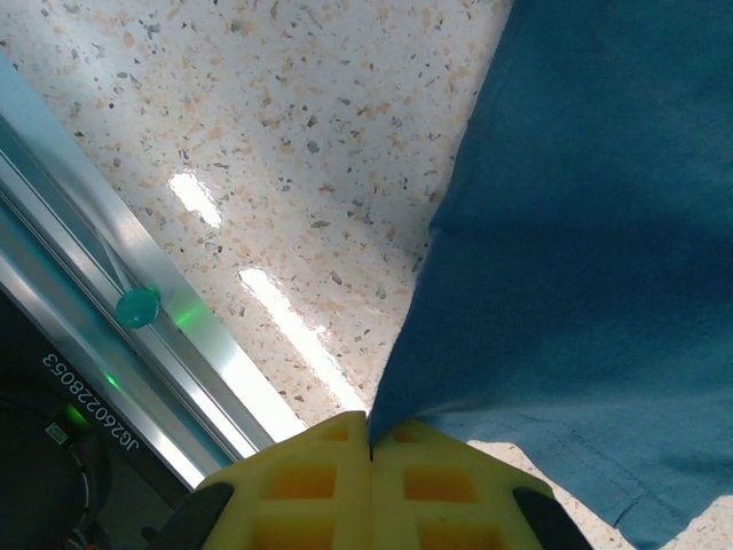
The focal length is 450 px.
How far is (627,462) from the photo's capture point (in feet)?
0.536

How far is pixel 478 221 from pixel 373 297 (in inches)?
1.61

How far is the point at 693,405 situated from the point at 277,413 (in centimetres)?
15.0

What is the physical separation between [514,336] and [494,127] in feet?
0.206

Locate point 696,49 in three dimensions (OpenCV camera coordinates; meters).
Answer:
(0.092, -0.062, 0.123)

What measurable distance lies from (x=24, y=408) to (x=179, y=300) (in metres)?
0.056

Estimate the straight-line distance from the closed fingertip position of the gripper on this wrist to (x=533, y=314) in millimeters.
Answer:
71

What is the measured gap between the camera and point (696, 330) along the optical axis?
140 millimetres

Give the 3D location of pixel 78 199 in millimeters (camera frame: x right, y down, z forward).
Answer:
(-98, -25, 151)

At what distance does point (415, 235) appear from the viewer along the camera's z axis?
0.140 metres

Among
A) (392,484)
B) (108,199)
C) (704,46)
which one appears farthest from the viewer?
(108,199)

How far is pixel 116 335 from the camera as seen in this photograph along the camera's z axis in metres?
0.166

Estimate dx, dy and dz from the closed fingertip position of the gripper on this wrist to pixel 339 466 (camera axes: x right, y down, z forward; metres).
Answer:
(-0.005, -0.004, -0.024)

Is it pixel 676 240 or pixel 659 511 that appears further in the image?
pixel 659 511

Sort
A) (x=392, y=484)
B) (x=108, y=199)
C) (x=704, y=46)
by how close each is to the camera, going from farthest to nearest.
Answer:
(x=108, y=199) → (x=704, y=46) → (x=392, y=484)

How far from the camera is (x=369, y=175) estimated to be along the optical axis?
0.135 m

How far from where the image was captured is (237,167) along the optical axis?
0.441 ft

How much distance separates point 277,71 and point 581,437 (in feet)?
0.525

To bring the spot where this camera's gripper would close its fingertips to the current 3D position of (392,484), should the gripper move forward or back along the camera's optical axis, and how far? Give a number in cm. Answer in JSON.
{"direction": "back", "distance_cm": 3.0}

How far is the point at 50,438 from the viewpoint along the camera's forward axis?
0.455 ft

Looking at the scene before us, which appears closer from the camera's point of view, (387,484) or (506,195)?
(387,484)

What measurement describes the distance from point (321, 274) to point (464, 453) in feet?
0.272

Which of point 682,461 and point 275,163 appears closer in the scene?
point 275,163

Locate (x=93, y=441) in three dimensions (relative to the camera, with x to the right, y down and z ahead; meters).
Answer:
(-0.093, 0.057, 0.150)

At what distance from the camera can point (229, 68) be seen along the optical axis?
0.417 feet

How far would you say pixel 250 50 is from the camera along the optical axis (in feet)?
0.412

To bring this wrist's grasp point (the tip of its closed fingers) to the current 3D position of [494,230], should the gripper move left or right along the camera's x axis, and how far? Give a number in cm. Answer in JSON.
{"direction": "right", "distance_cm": 3.8}
